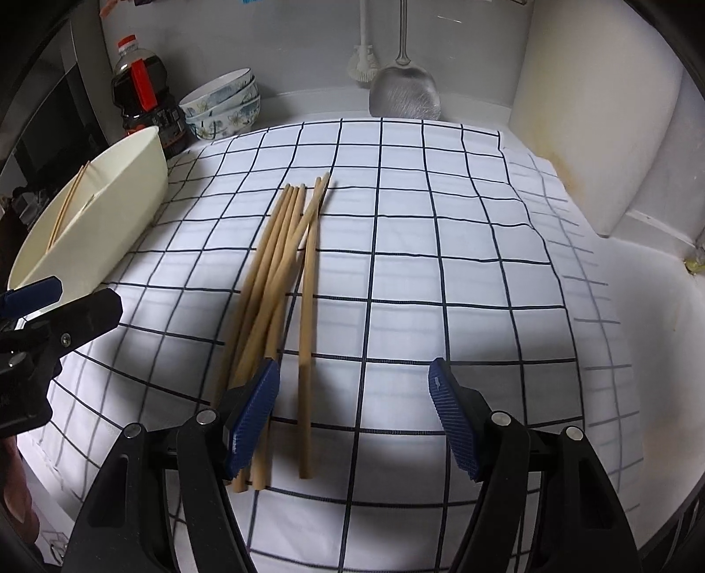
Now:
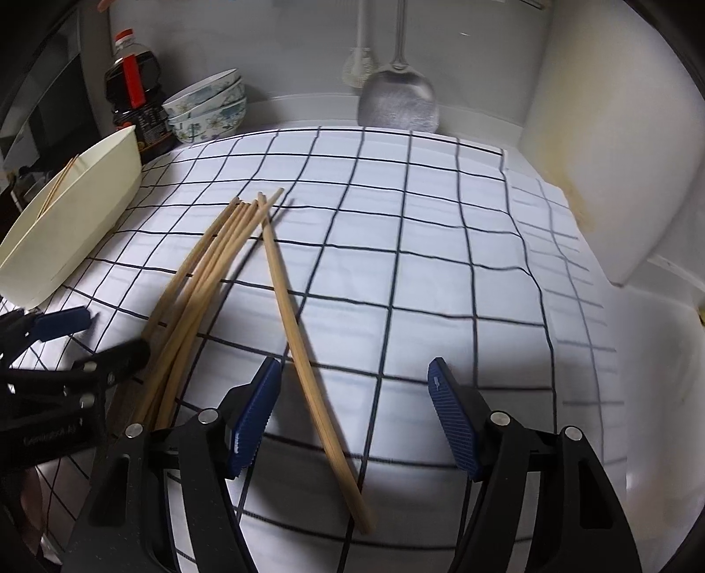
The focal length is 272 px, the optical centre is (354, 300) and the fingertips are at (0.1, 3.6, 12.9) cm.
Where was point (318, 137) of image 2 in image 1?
[342, 128]
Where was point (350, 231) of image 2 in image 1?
[393, 204]
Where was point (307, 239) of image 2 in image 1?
[361, 212]
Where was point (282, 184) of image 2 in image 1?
[321, 169]
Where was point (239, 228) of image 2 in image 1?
[298, 207]
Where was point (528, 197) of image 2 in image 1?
[523, 170]
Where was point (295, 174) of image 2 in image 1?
[330, 160]
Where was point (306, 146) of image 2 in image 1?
[333, 136]
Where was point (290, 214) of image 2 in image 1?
[337, 194]
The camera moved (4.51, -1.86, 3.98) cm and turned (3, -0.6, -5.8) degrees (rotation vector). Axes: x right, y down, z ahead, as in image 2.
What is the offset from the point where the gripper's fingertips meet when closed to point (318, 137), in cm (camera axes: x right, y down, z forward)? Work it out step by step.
Match in image 1: (342, 128)
Lens distortion: too large to triangulate
Estimated depth ≈ 23.8 cm
Right of the camera ≈ -3.6 cm
Down from the camera ≈ -16.6 cm
Offset = (right, down, depth) - fingertips = (-3.6, -16.6, 23.8) - (0.1, 3.6, 12.9) = (-3.7, -20.2, 10.9) cm
Between the fingers? no
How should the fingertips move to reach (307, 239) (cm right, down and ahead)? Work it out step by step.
Match in image 1: (361, 212)
Lens distortion: small
Corrected for the turn = (361, 212) rotated by (-3, 0.6, 5.8) degrees = (372, 229)
Disparity in x = 372 - 307 = 65 px
Pixels from centre = 372 - 354 = 18 px
Depth = (focal length × move right - pixels from centre × move ahead) / disparity = (272 × 4.51 - 18 × 3.98) / 65 = (1226.72 - 71.64) / 65 = 1155.08 / 65 = 17.8 cm
Right of the camera = (x - centre x) × depth / focal length = (307 - 354) × 17.8 / 272 = -3.1 cm
Down from the camera = (y - centre y) × depth / focal length = (239 - 300) × 17.8 / 272 = -4.0 cm
Offset = (right, down, depth) - fingertips = (-3.1, -4.0, 17.8) - (0.1, 3.6, 12.9) = (-3.2, -7.6, 4.9) cm
Between the fingers? no
